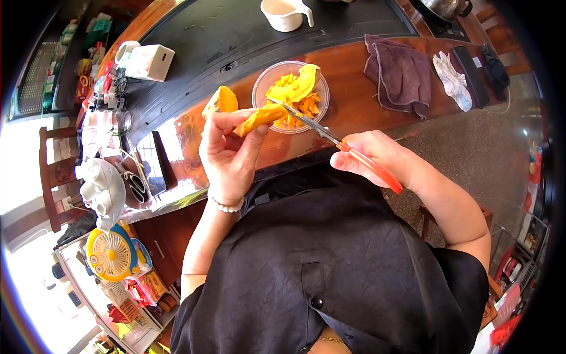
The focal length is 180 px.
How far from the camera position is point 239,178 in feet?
0.688

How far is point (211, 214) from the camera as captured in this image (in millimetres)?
250

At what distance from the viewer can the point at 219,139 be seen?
196 millimetres

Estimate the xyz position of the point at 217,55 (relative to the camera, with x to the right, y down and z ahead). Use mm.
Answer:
(-136, -284, 325)

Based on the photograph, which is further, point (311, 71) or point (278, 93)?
point (278, 93)

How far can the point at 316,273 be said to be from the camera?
0.555 feet

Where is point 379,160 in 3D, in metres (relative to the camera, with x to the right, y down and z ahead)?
(0.118, -0.023, 0.184)

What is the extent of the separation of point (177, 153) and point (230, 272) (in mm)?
557

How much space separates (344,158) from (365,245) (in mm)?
103

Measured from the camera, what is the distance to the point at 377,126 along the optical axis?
0.915ft

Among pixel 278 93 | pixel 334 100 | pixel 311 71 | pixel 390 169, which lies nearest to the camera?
pixel 390 169

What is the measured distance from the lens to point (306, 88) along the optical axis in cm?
23.5

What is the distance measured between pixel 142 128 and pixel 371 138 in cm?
55.2

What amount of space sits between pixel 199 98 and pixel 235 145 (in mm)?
203

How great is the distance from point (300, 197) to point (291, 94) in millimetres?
162

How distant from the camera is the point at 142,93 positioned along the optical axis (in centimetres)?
38.2

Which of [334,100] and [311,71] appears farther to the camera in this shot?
[334,100]

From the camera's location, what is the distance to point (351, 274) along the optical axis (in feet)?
0.541

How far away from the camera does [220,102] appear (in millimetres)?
280

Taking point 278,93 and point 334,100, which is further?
point 334,100

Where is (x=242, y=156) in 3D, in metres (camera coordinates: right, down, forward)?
(-0.040, -0.027, 0.205)

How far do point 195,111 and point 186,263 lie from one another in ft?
1.018

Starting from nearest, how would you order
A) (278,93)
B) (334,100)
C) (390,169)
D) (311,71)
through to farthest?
(390,169) < (311,71) < (278,93) < (334,100)
